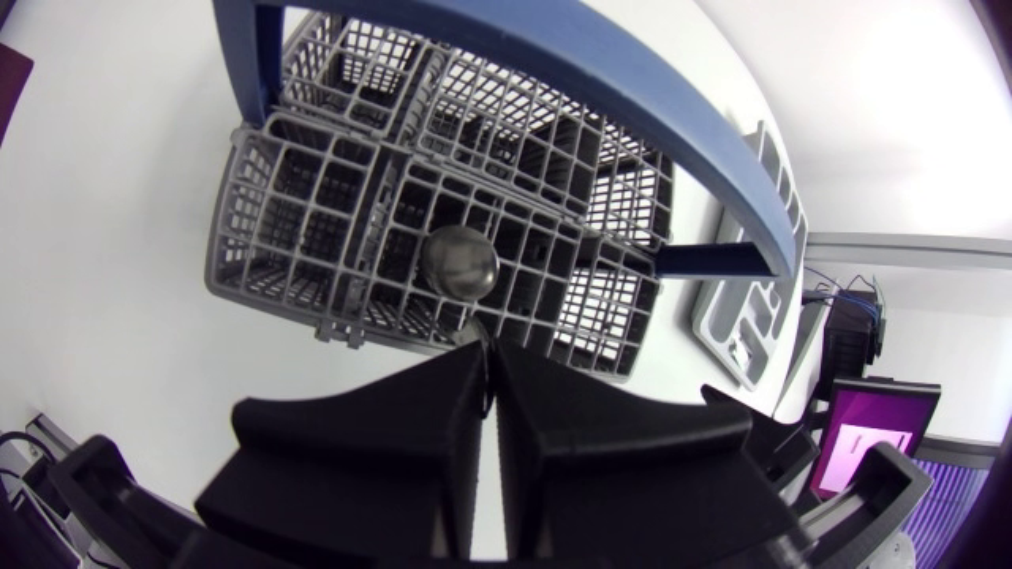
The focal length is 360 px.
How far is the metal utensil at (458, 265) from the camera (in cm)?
12.5
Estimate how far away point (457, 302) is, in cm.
14.2
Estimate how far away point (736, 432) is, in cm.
3.7
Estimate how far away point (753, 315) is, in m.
0.47
